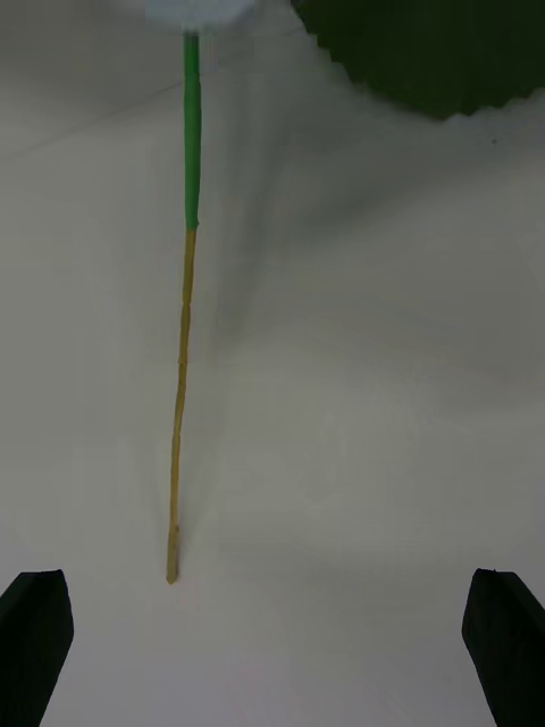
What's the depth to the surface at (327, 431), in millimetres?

approximately 164 mm

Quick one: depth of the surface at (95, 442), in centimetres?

approximately 19.1 cm

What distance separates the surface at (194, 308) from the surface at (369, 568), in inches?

approximately 4.9 in

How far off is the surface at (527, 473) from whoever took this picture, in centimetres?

approximately 15.2 cm

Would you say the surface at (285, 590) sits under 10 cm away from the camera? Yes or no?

no

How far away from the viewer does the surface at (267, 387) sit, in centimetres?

approximately 16.4 cm

